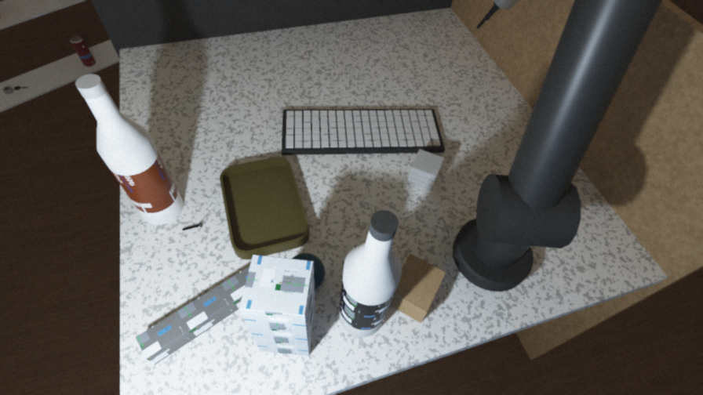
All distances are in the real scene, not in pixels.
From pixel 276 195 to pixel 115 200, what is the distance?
39.42 inches

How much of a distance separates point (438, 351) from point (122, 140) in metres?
0.583

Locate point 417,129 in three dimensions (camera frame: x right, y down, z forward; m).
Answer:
(0.149, -0.154, 0.908)

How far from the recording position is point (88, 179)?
1531 mm

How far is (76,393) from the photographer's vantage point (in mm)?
1121

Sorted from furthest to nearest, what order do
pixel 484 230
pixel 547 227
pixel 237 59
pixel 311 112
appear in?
pixel 237 59 > pixel 311 112 > pixel 484 230 > pixel 547 227

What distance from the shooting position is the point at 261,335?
1.826ft

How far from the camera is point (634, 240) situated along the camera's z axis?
79.4 centimetres

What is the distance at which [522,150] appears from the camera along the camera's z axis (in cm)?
55.2

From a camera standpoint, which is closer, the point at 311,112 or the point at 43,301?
the point at 311,112

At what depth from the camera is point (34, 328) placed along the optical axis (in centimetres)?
121.1

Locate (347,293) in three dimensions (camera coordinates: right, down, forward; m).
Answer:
(-0.005, 0.129, 0.537)

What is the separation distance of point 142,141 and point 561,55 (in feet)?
1.925

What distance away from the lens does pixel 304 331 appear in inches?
20.61

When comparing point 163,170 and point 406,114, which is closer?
point 163,170

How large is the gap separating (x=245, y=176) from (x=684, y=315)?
5.008 ft

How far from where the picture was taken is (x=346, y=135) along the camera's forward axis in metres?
0.888
